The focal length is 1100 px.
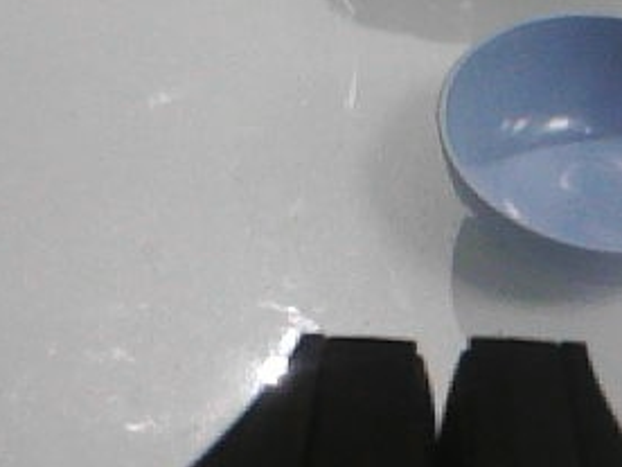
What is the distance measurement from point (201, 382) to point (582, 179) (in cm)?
18.4

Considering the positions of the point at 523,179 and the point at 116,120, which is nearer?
the point at 523,179

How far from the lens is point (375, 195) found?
0.483 metres

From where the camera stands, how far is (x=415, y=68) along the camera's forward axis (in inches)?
21.01

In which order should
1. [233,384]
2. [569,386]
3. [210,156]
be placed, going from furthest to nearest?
1. [210,156]
2. [233,384]
3. [569,386]

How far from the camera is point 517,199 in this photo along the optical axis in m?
0.469

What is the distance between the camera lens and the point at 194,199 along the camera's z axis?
48.4cm

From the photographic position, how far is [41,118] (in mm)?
518

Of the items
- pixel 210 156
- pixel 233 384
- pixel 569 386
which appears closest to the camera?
pixel 569 386

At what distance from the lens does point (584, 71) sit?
0.481 meters

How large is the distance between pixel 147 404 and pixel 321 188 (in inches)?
4.80

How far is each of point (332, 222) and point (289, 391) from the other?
37.0 centimetres

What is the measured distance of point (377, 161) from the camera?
0.495m

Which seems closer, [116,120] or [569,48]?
[569,48]

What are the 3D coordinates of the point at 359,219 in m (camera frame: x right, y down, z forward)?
(0.021, -0.006, 0.475)

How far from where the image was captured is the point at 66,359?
436 millimetres

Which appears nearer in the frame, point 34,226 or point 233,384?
point 233,384

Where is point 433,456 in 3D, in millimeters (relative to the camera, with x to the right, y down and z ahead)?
(11, 19, 97)

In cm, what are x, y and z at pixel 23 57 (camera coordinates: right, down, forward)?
(-13.6, -8.4, 54.5)

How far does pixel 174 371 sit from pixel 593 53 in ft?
0.735

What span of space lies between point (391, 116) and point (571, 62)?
8.8 cm

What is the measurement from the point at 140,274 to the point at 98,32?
6.04 inches

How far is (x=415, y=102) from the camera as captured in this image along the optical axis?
51.8cm
